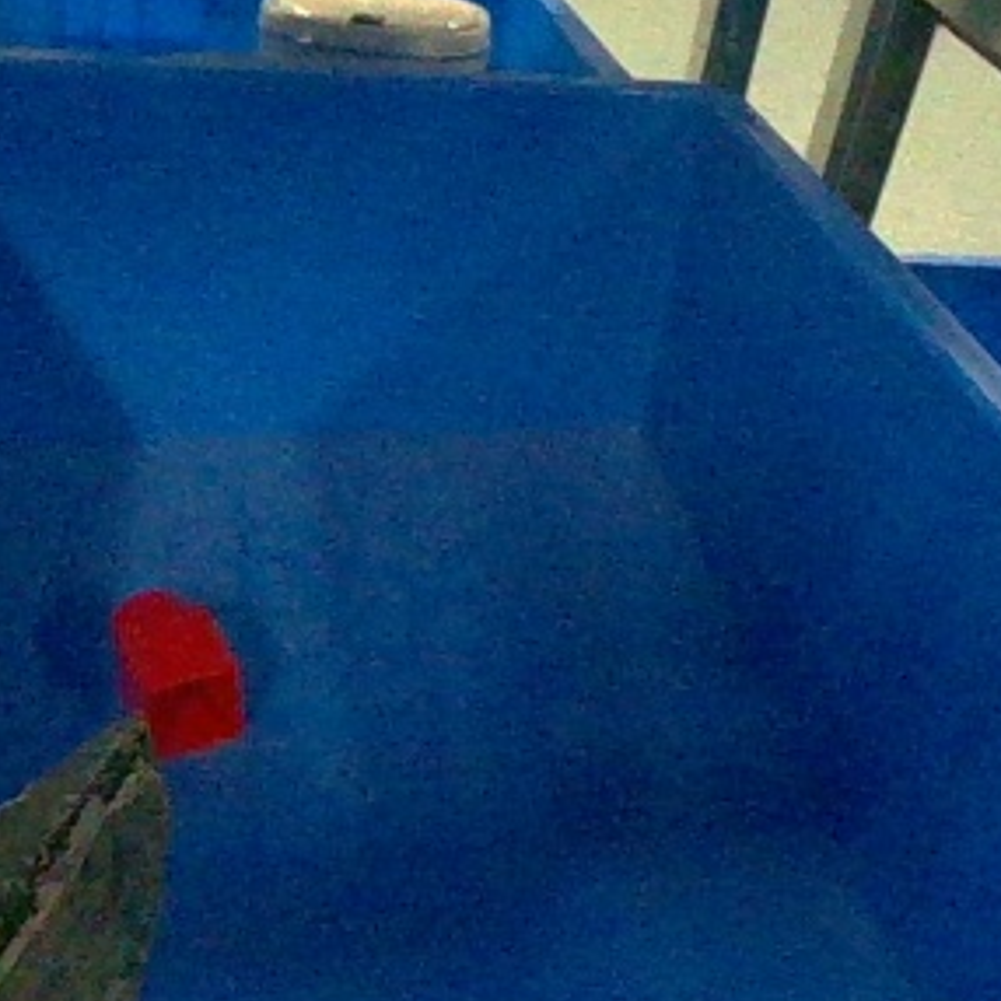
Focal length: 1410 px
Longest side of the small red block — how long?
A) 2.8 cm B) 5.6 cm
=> B
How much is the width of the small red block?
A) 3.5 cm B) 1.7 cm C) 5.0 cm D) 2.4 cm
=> A
